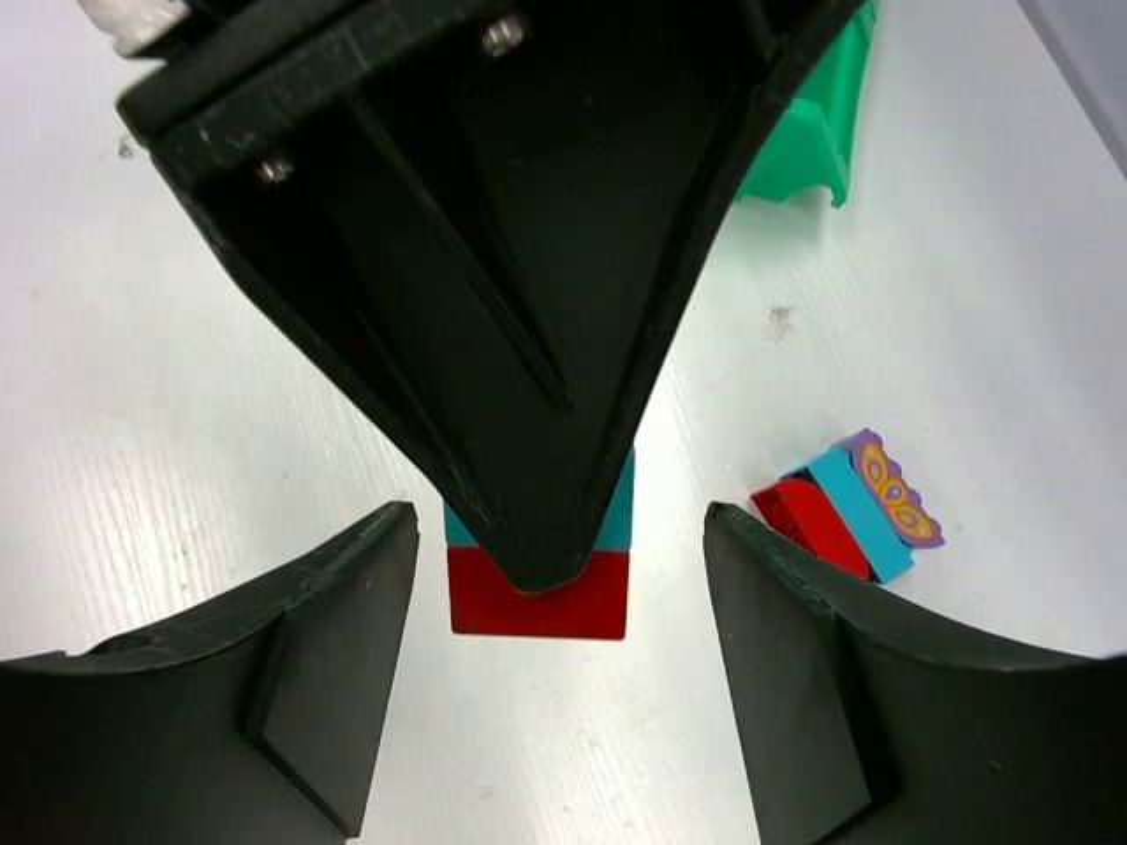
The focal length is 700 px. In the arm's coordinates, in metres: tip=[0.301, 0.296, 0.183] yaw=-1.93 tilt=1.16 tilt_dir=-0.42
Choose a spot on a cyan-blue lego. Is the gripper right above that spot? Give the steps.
Cyan-blue lego: at (890, 558)
Going straight down, the gripper lands at: (557, 516)
Gap right in the image ≈ 0.168 m
Gap up in the image ≈ 0.008 m (as if seen from straight overhead; perspective puts the point's pixel below the landing spot)
Image right, in the arm's axes = (cos(yaw), sin(yaw)) = (cos(-1.93), sin(-1.93)) = (-0.352, -0.936)
Image up, in the arm's axes = (-sin(yaw), cos(yaw)) = (0.936, -0.352)
Move = gap right × image right + gap up × image up = 0.168 × (-0.352, -0.936) + 0.008 × (0.936, -0.352) = (-0.052, -0.160) m
Goal = tip + move = (0.301, 0.296) + (-0.052, -0.160) = (0.249, 0.136) m
Distance to move = √((-0.052)² + (-0.160)²) = 0.168 m
Lined up (within 0.02 m)? 0.168 ≥ 0.02, so no
